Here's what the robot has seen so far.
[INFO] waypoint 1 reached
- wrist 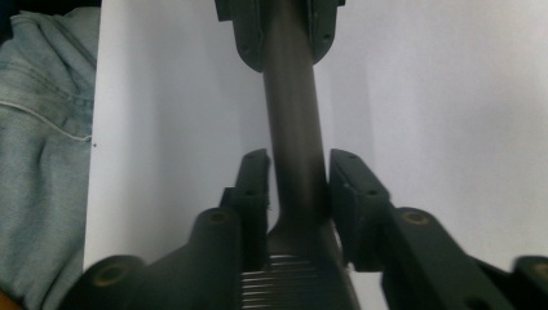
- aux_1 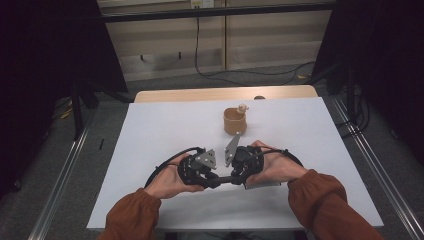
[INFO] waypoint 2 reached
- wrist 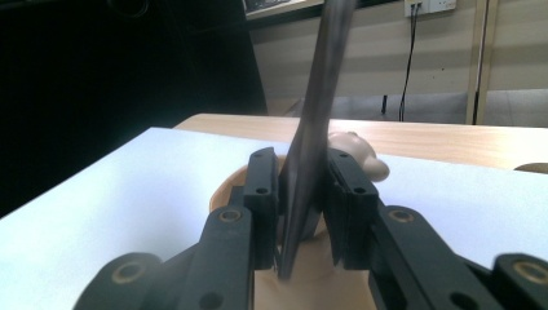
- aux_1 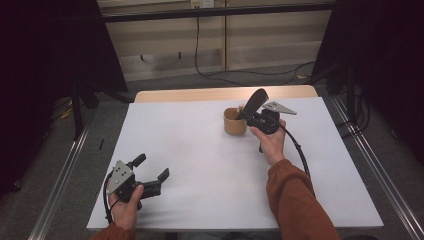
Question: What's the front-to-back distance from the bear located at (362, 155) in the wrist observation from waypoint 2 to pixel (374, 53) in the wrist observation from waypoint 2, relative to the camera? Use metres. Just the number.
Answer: 1.171

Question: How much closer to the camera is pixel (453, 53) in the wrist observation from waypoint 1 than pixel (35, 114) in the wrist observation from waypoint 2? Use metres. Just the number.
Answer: 0.866

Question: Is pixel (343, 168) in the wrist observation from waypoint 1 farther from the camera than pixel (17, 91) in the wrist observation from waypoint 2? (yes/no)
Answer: No.

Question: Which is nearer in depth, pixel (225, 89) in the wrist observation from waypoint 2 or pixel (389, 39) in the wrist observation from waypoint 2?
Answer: pixel (389, 39) in the wrist observation from waypoint 2

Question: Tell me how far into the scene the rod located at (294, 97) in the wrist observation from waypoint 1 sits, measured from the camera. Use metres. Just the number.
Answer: 0.083

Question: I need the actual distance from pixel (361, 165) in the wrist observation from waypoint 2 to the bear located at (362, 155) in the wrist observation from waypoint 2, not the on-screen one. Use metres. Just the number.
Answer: 0.004

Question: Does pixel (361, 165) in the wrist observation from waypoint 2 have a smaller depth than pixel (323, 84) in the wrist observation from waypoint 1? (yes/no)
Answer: Yes.

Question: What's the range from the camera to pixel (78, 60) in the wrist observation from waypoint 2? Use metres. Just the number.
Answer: 1.131

